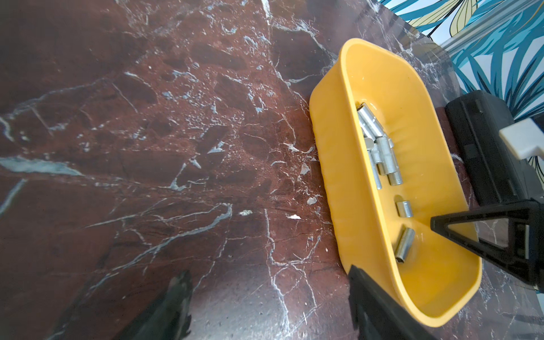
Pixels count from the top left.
Direction to move the gripper sideways, toward the thin socket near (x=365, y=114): right.
The yellow storage box near (x=433, y=284) is out of line with the gripper, and to fix that it must be moved in the image to the left.
The yellow storage box near (x=433, y=284) is the target; the vertical direction the thin socket needs to travel in the image is down.
